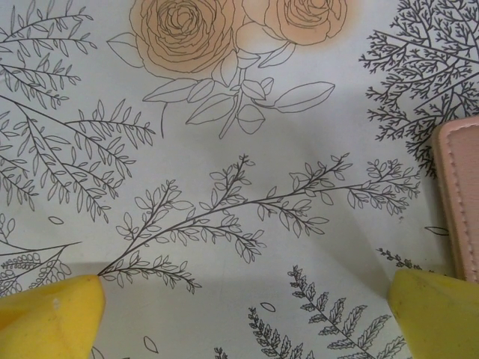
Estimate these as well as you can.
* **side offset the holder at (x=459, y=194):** 6.2 centimetres right
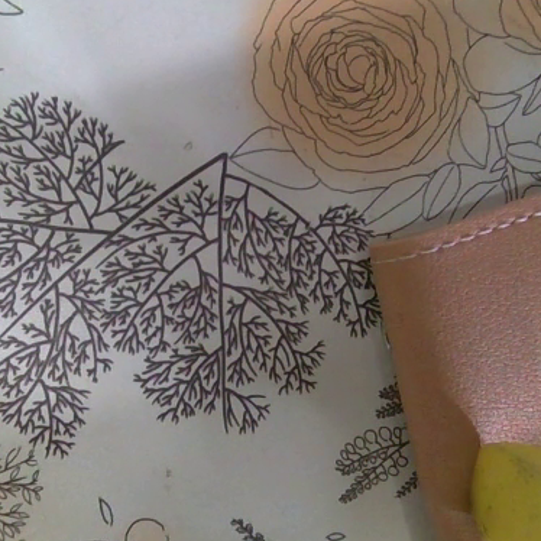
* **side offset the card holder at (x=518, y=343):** 5.3 centimetres right
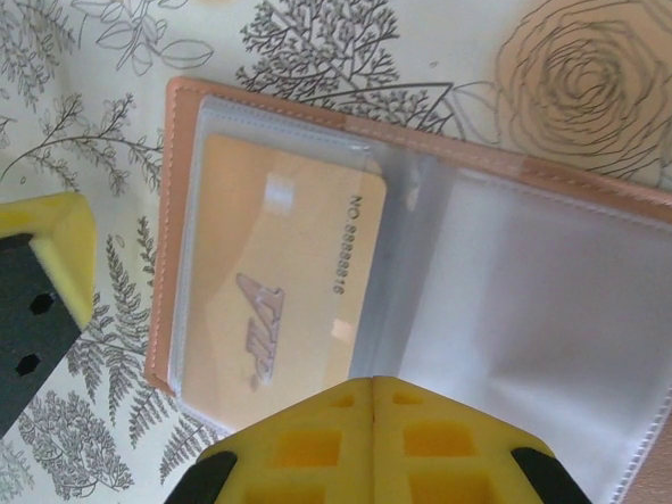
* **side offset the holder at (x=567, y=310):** 4.4 centimetres right
